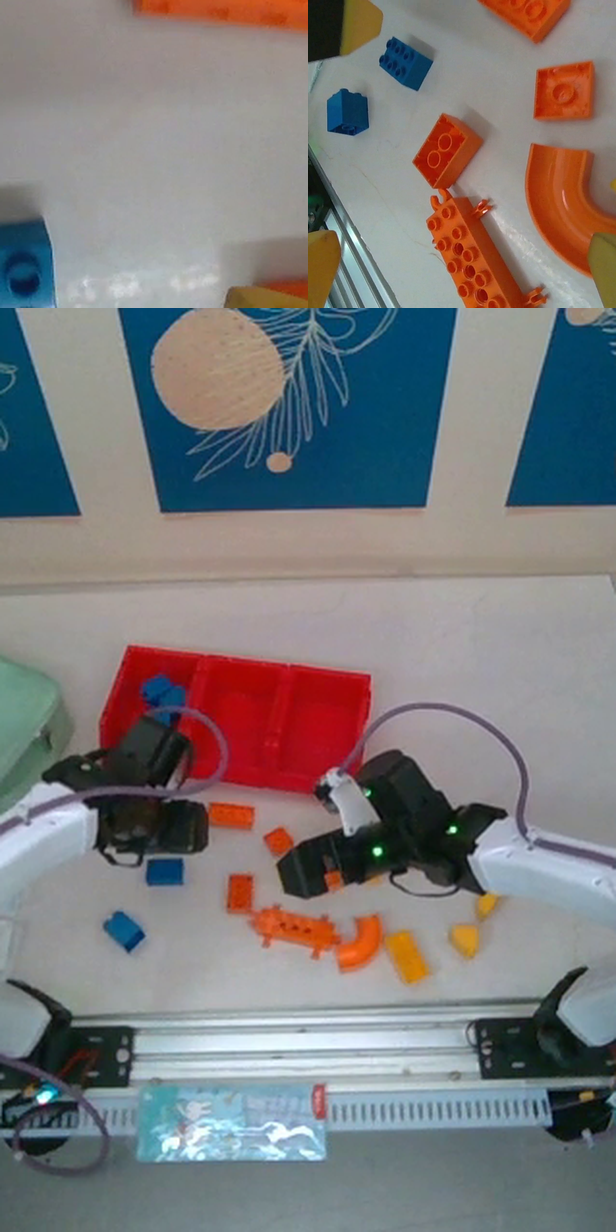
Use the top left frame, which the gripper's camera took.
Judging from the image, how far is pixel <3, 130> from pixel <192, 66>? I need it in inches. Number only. 2.2
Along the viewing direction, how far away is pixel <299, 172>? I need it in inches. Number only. 7.2
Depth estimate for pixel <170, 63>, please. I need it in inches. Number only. 6.4
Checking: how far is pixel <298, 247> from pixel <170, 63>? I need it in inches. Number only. 2.8
